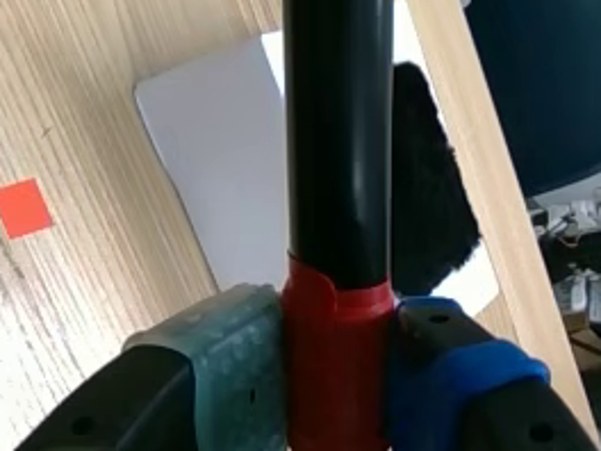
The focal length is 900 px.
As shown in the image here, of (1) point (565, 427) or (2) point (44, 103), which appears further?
(2) point (44, 103)

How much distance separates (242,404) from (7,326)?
0.25m

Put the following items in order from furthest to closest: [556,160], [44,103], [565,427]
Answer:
[556,160], [44,103], [565,427]

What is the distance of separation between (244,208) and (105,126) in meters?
0.07

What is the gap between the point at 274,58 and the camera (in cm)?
35.8

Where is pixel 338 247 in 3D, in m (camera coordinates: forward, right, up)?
(0.114, 0.005, -0.003)

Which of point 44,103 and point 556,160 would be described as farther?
point 556,160

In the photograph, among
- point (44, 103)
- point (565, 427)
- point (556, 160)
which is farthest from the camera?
point (556, 160)

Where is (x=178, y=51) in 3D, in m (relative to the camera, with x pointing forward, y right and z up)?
(0.428, -0.054, 0.079)

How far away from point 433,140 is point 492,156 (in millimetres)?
243

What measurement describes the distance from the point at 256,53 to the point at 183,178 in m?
0.07

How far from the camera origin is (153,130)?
1.332ft

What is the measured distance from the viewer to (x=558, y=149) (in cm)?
72.8

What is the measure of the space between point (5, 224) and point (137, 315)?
67 mm

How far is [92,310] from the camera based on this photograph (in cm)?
36.8

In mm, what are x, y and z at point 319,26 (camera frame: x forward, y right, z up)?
(105, 3, 23)

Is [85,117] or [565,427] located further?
[85,117]

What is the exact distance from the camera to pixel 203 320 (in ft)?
0.36

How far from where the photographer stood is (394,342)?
4.60 inches

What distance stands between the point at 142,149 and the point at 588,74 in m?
0.44

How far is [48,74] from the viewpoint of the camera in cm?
37.3

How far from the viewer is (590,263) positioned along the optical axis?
7.175 ft

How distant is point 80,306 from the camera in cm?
36.3
